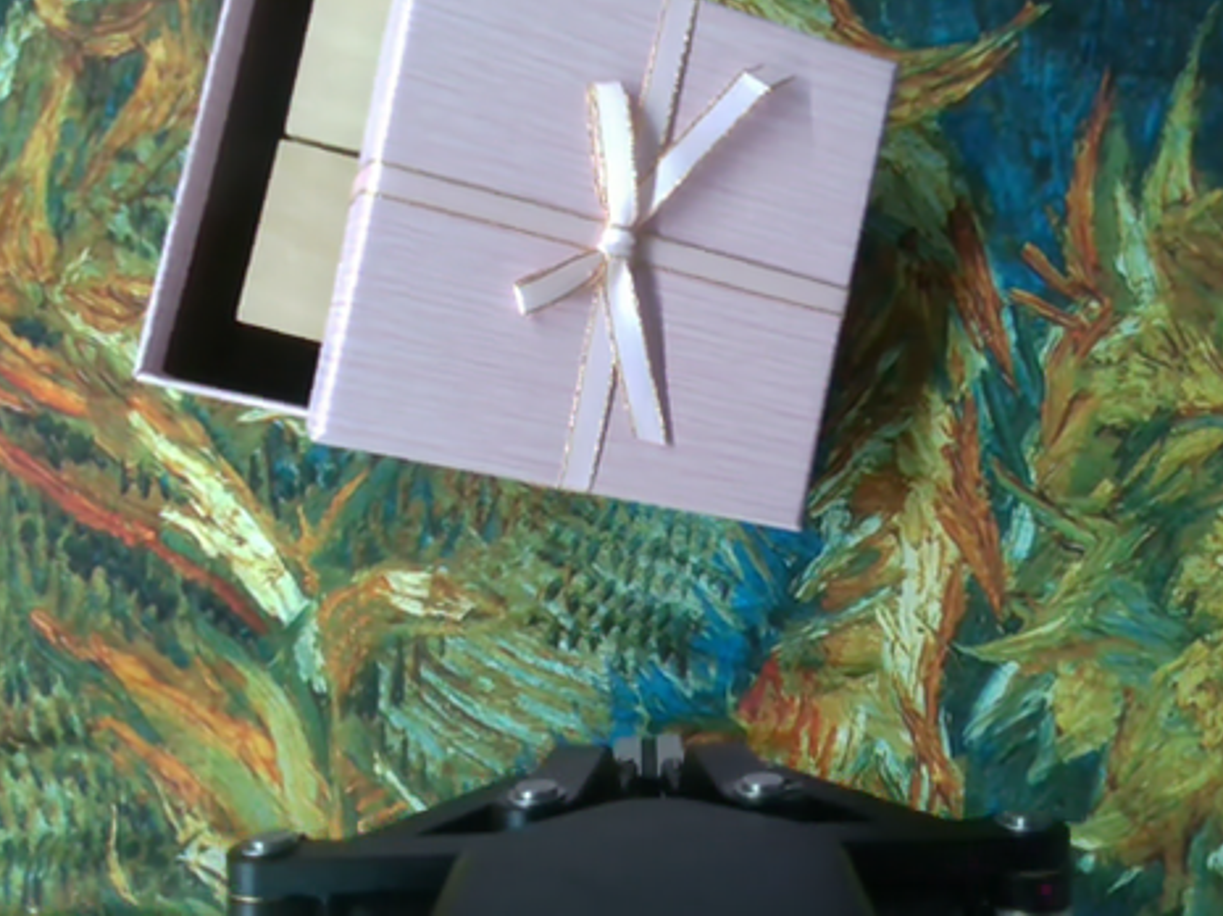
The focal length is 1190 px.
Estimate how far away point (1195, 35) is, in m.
0.43
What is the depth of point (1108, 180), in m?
0.43
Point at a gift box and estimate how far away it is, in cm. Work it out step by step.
Pixel: (606, 164)
Opposite edges: (192, 148), (846, 284)
Size in the image = √((846 − 192)² + (284 − 148)²) = 668 px
True size ≈ 20.3 cm
Depth = focal length × true size / size in the image = 1190 × 20.3 / 668 = 36.2 cm
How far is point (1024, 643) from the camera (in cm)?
42.4
